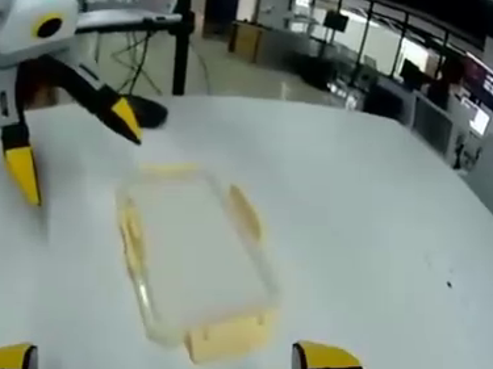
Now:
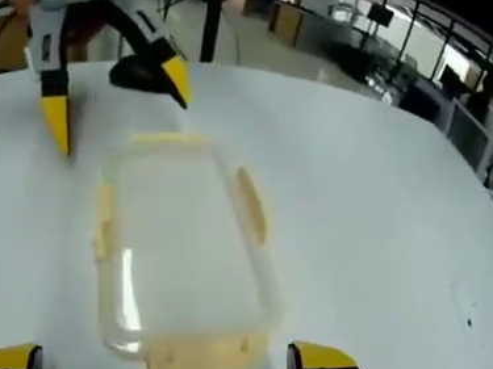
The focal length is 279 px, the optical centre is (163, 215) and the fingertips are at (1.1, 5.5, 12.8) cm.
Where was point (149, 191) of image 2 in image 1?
[159, 211]
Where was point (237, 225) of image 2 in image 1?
[236, 230]
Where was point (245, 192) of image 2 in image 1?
[239, 205]
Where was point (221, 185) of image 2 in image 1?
[216, 202]
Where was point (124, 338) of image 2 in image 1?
[163, 328]
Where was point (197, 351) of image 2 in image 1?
[226, 329]
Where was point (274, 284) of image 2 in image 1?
[272, 271]
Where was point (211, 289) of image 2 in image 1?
[224, 281]
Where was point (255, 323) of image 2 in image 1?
[261, 303]
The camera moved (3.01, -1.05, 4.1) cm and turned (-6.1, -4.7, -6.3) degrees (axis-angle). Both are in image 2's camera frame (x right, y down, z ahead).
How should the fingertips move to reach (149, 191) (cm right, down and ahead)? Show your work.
Match in image 1: (159, 211)
Lens distortion: small
Without the rotation = (159, 211) rotated by (6.1, 4.7, 6.3) degrees = (184, 182)
Disparity in x = 184 - 149 = 35 px
Pixels from centre = 184 - 163 = 21 px
Depth = (focal length × move right - pixels from centre × move ahead) / disparity = (279 × 3.01 - 21 × 4.1) / 35 = (839.79 - 86.1) / 35 = 753.69 / 35 = 21.5 cm
Right of the camera = (x - centre x) × depth / focal length = (149 - 163) × 21.5 / 279 = -1.1 cm
Down from the camera = (y - centre y) × depth / focal length = (191 - 215) × 21.5 / 279 = -1.8 cm
From the fingertips = (right, down, depth) - fingertips = (-1.1, -1.8, 21.5) - (1.1, 5.5, 12.8) = (-2.2, -7.3, 8.7) cm
Between the fingers? no
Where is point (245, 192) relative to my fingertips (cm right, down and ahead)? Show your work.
Match in image 1: (239, 205)
Lens distortion: small
Without the rotation = (239, 205) rotated by (6.1, 4.7, 6.3) degrees = (267, 184)
Disparity in x = 267 - 245 = 22 px
Pixels from centre = 267 - 163 = 104 px
Depth = (focal length × move right - pixels from centre × move ahead) / disparity = (279 × 3.01 - 104 × 4.1) / 22 = (839.79 - 426.4) / 22 = 413.39 / 22 = 18.8 cm
Right of the camera ≈ 5.7 cm
Down from the camera ≈ -1.6 cm
From the fingertips = (right, down, depth) - fingertips = (5.7, -1.6, 18.8) - (1.1, 5.5, 12.8) = (4.6, -7.1, 6.0) cm
Between the fingers? no
